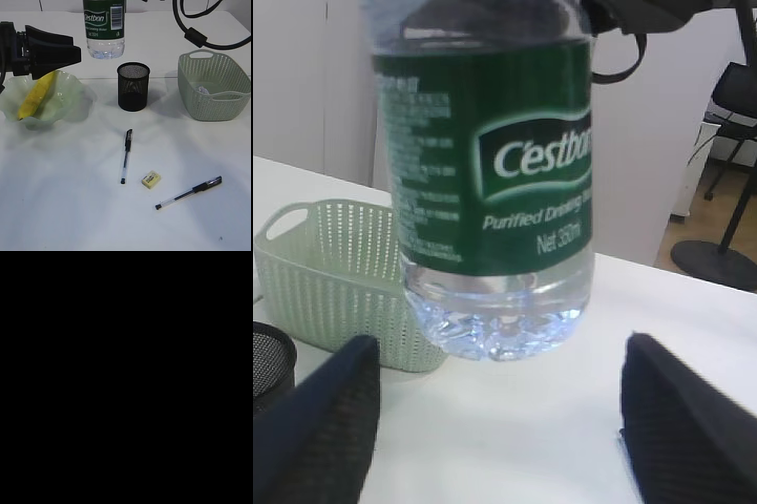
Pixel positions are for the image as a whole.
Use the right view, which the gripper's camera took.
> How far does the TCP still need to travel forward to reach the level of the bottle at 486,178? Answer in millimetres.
~16 millimetres
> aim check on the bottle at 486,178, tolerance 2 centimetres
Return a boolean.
False
